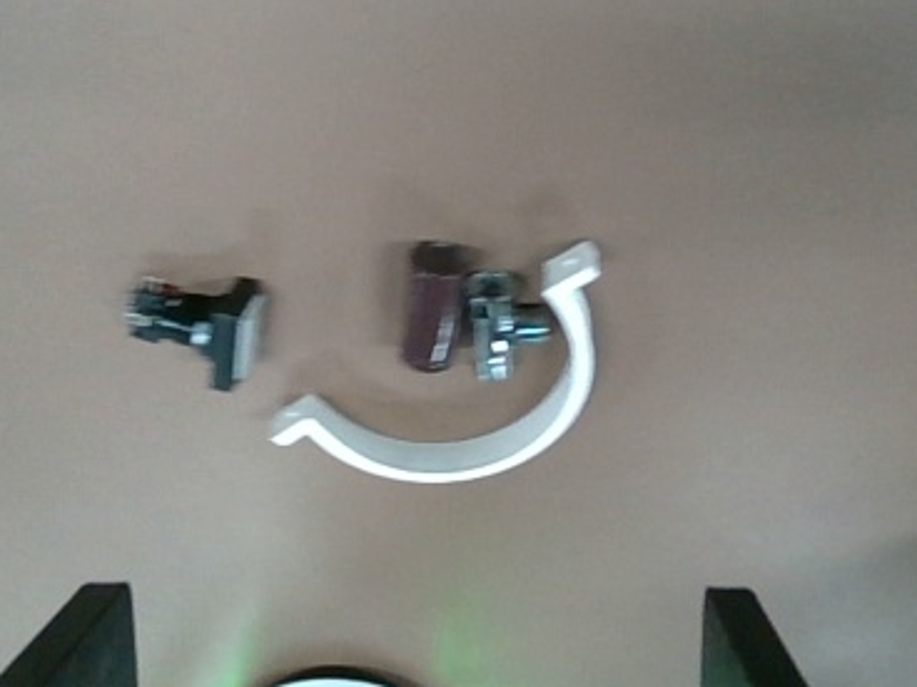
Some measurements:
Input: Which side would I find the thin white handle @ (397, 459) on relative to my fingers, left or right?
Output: Should be left.
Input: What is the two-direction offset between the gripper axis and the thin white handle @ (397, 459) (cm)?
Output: To center the thin white handle @ (397, 459) on the tool axis, the gripper moves 3.6 cm to the left and 7.2 cm down.
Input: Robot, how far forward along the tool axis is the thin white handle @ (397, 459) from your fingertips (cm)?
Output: The thin white handle @ (397, 459) is 36.9 cm ahead.
